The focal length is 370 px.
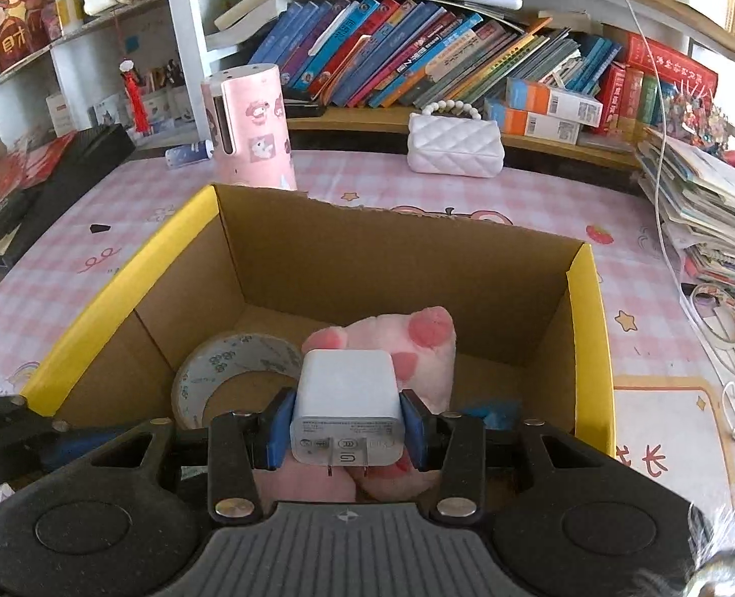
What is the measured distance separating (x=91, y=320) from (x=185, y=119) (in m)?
0.692

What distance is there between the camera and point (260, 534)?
48mm

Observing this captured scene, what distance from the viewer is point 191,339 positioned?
240 millimetres

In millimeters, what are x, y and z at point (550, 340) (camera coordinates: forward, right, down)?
(209, 111, 25)

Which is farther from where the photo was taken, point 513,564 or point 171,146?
point 171,146

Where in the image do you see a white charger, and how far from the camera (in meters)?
(346,408), 0.116 meters

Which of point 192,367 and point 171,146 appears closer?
point 192,367

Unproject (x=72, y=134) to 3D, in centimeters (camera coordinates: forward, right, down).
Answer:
(56.5, -62.0, -35.9)

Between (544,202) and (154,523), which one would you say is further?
(544,202)

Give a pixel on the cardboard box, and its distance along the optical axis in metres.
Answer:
(409, 266), 0.225 metres

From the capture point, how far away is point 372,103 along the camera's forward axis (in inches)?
21.85

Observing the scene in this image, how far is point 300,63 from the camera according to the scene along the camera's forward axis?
20.40 inches

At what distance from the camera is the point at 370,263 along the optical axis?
233mm

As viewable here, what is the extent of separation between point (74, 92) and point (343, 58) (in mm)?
634

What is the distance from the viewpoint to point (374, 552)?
0.046 m

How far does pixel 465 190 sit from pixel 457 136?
0.075 metres

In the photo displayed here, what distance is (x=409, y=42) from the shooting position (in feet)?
1.546

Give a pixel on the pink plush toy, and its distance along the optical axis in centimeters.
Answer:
(409,347), 18.8 centimeters

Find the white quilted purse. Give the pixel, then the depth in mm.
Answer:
(455, 145), 438 mm

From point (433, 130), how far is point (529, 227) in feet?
0.573

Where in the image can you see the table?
(535, 206)

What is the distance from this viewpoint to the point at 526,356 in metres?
0.248
